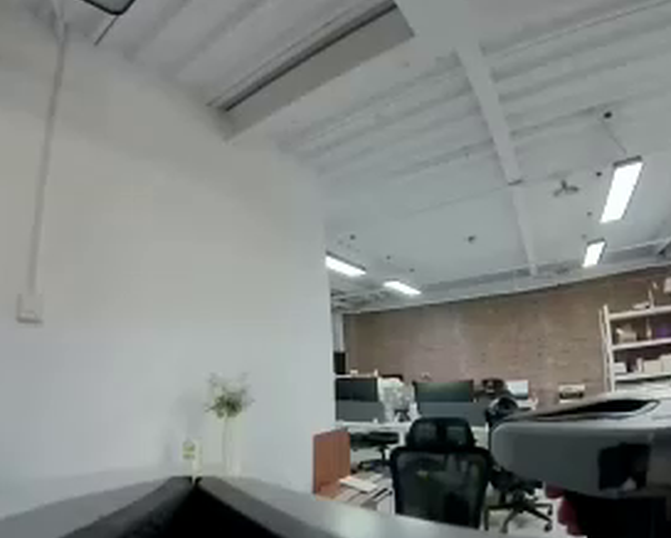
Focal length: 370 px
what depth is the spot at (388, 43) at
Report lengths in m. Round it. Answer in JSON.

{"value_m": 1.58}

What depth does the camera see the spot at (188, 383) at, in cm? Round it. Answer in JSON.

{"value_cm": 145}

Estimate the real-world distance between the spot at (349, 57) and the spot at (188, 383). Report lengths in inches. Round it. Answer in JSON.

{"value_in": 65}

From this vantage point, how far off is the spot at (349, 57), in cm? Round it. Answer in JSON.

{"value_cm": 168}

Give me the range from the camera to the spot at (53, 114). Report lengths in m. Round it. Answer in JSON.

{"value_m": 1.12}

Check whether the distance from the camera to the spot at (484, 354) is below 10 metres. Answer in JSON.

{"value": true}

